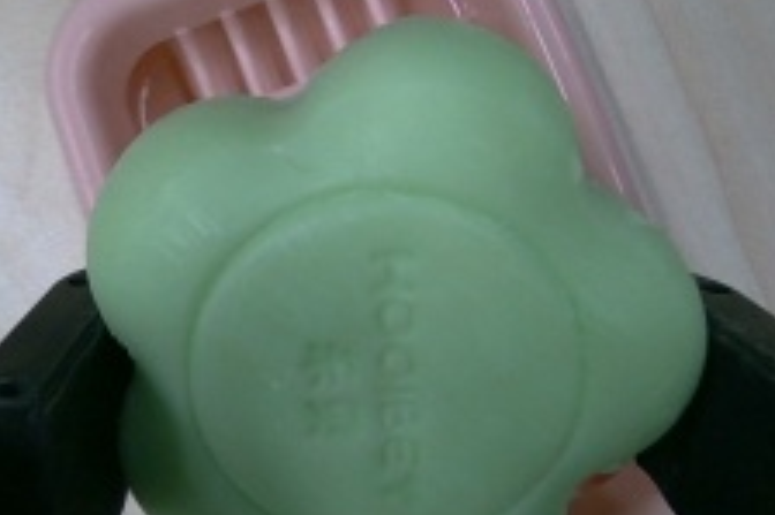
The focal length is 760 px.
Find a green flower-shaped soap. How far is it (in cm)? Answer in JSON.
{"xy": [406, 316], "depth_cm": 6.8}
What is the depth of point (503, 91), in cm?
6.7
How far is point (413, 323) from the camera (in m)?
0.068
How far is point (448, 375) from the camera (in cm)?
6.9
